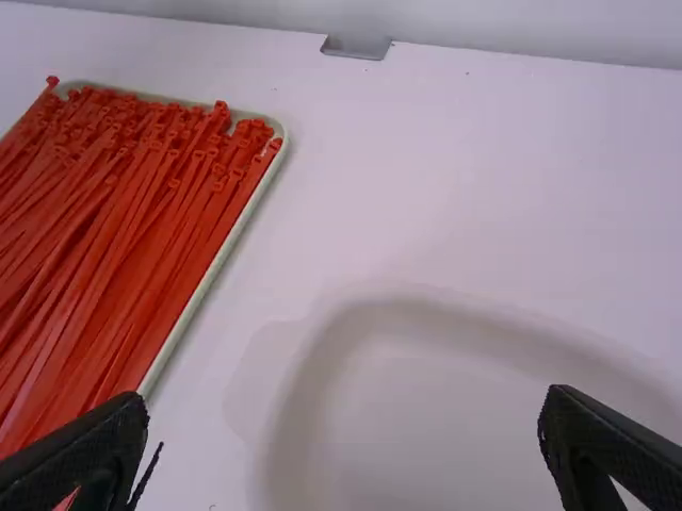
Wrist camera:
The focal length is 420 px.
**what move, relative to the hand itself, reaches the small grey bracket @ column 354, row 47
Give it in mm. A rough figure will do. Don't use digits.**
Nine millimetres to the right, then eighty-three millimetres up, then three hundred eighty-five millimetres forward.

